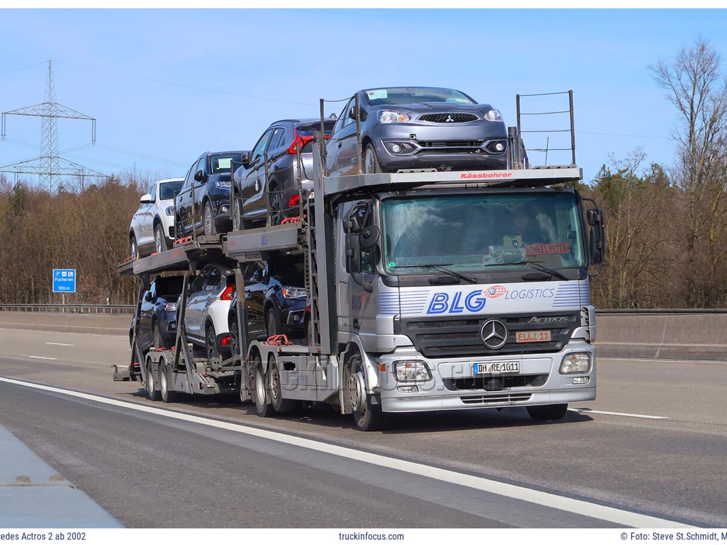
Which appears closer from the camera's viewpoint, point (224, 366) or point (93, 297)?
point (224, 366)

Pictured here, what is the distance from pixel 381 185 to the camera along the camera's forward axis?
11.2 meters

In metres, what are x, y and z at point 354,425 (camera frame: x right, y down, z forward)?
(-0.10, 1.77, 12.74)

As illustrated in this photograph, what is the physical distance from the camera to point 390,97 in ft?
39.9

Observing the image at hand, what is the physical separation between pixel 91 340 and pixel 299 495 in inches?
1372

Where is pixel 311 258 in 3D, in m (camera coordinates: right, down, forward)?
(-0.59, -0.16, 12.58)

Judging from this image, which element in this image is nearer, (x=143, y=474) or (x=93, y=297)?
(x=143, y=474)

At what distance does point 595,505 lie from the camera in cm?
702

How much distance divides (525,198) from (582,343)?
64.2 inches

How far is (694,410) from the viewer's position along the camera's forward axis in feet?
42.1

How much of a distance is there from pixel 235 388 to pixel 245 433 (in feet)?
13.2

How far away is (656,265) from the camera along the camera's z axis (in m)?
40.6

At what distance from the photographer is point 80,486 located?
8328mm

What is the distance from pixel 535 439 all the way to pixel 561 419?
6.00ft

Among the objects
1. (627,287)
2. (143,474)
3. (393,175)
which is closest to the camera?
(143,474)

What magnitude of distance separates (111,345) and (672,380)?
24.7 meters

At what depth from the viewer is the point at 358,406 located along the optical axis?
11.7 meters

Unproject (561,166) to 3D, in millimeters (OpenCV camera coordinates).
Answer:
(2089, -1116, 11587)

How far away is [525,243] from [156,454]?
4.22 meters

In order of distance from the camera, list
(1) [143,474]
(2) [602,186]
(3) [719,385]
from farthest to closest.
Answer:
(2) [602,186]
(3) [719,385]
(1) [143,474]

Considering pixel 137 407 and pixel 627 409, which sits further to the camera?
pixel 137 407

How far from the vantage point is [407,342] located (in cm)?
1095

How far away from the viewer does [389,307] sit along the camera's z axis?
1090 cm
